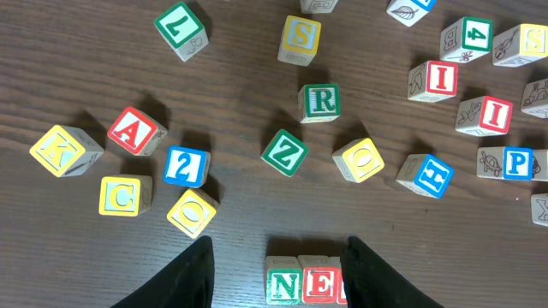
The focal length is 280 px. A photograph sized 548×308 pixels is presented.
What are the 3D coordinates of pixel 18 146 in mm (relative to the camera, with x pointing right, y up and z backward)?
(-221, 6, -237)

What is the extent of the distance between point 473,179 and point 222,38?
0.286m

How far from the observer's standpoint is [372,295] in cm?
6.7

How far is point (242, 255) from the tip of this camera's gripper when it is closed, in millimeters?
174

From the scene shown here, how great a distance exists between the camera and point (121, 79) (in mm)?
247

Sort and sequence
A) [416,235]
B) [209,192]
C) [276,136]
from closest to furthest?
1. [276,136]
2. [209,192]
3. [416,235]

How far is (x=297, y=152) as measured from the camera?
23.3 centimetres

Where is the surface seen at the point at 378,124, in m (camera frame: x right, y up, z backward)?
(0.101, 0.029, -0.272)

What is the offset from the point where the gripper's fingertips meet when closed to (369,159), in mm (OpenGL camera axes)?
(81, 29, -144)

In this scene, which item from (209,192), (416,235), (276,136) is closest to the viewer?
(276,136)

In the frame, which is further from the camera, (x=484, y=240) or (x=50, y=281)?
(x=484, y=240)

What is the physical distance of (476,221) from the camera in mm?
282

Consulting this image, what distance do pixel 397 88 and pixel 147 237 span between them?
0.275m

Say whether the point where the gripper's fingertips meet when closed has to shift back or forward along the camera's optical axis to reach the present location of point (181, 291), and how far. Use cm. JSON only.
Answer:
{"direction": "back", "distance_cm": 3.1}

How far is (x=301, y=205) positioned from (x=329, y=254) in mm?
54

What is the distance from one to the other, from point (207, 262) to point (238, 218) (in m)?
0.173

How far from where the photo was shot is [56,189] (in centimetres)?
24.0

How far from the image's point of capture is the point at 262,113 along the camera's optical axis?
0.853ft

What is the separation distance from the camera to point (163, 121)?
9.86 inches

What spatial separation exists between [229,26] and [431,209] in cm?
26.5

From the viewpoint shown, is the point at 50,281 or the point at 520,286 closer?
the point at 50,281

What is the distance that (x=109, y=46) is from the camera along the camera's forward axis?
246mm

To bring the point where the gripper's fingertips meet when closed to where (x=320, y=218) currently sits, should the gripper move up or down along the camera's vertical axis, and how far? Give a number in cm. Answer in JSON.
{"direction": "down", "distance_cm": 2.8}

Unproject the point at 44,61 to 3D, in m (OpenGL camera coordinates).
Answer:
(-0.202, 0.081, -0.240)

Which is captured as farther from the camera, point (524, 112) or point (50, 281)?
point (524, 112)

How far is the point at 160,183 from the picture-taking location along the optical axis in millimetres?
249

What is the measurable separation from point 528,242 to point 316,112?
26.8 centimetres
